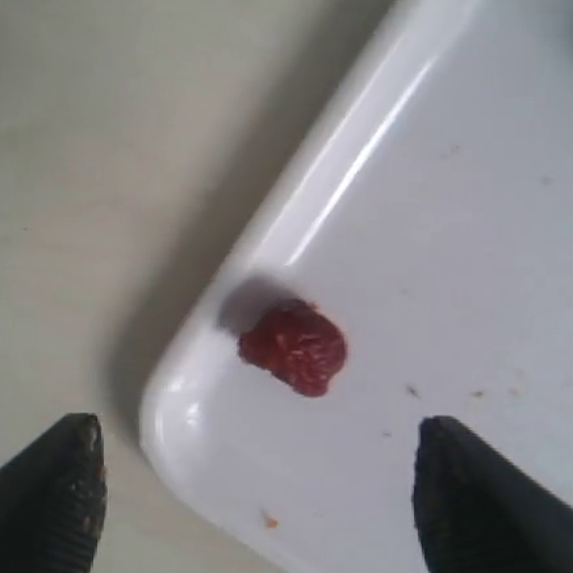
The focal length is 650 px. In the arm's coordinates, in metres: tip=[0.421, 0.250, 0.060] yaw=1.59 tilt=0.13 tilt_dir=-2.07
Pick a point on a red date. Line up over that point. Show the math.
Red date: pixel (292, 344)
Spot straight below the gripper: (278, 340)
Gap right in the image ~ 0.004 m
Gap up in the image ~ -0.001 m
Image right, in the arm's axes = (cos(yaw), sin(yaw)) = (cos(1.59), sin(1.59)) = (-0.019, 1.000)
Image up, in the arm's axes = (-sin(yaw), cos(yaw)) = (-1.000, -0.019)
Move = gap right * image right + gap up * image up = 0.004 * (-0.019, 1.000) + (-0.001) * (-1.000, -0.019) = (0.001, 0.004) m
Target = tip + move = (0.421, 0.250) + (0.001, 0.004) = (0.422, 0.254) m
Length of the move = sqrt(0.001**2 + 0.004**2) = 0.004 m
Lined up before the move (within 0.02 m)? 0.004 < 0.02, so yes
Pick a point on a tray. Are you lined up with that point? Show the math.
Tray: pixel (497, 255)
Spot straight below the gripper: (278, 340)
Gap right in the image ~ 0.059 m
Gap up in the image ~ 0.021 m
Image right, in the arm's axes = (cos(yaw), sin(yaw)) = (cos(1.59), sin(1.59)) = (-0.019, 1.000)
Image up, in the arm's axes = (-sin(yaw), cos(yaw)) = (-1.000, -0.019)
Move = gap right * image right + gap up * image up = 0.059 * (-0.019, 1.000) + 0.021 * (-1.000, -0.019) = (-0.022, 0.059) m
Target = tip + move = (0.421, 0.250) + (-0.022, 0.059) = (0.399, 0.309) m
Length of the move = sqrt((-0.022)**2 + 0.059**2) = 0.063 m
Lined up (within 0.02 m)? 0.063 >= 0.02, so no
